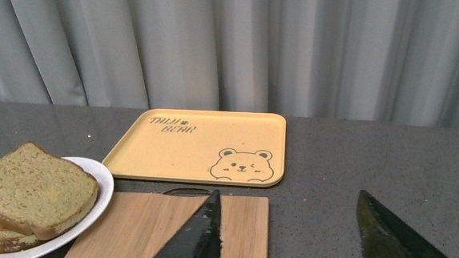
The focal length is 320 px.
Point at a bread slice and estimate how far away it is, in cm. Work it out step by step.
Location: (49, 194)
Endpoints: (21, 233), (58, 158)
Size in the image = √((58 − 21)² + (233 − 158)²) = 84 px
Physical size ≈ 11.0 cm
Depth = focal length × physical size ÷ size in the image = 320 × 11.0 ÷ 84 = 41.9 cm
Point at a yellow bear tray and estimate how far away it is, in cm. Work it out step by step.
Location: (205, 147)
Endpoints: (117, 143), (284, 151)
Size in the image = √((284 − 117)² + (151 − 143)²) = 167 px
Physical size ≈ 31.7 cm
Depth = focal length × physical size ÷ size in the image = 320 × 31.7 ÷ 167 = 60.7 cm
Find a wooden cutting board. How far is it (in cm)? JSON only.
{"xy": [138, 223], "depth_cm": 42.2}
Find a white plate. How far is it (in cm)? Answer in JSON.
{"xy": [93, 167], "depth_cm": 49.7}
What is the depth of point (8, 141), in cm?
62.7
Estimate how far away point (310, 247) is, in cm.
40.5
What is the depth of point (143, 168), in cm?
54.8
